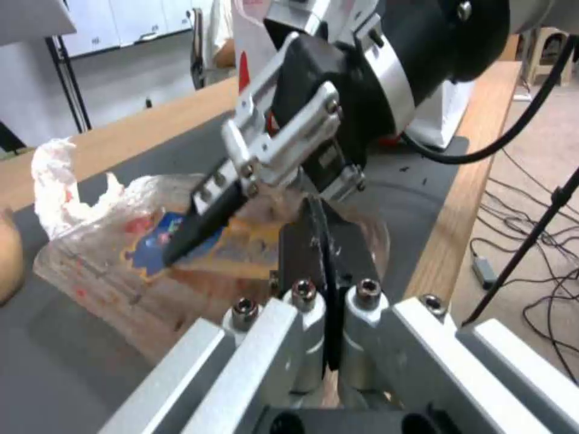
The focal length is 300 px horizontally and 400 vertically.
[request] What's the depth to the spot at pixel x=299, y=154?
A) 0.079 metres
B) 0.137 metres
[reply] B
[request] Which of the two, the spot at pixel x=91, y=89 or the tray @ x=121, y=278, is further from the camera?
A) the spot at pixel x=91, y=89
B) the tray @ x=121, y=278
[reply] A
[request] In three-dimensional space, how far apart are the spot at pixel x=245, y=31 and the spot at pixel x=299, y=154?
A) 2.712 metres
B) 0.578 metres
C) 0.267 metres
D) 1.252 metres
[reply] C
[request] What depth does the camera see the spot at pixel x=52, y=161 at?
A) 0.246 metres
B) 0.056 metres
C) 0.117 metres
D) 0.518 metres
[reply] A
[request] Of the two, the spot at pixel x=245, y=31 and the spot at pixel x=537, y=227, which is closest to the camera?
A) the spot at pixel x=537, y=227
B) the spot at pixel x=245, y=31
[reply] B
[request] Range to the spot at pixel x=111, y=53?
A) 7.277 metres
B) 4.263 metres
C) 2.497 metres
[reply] C
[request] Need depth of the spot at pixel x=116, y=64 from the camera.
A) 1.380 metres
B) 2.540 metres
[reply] B
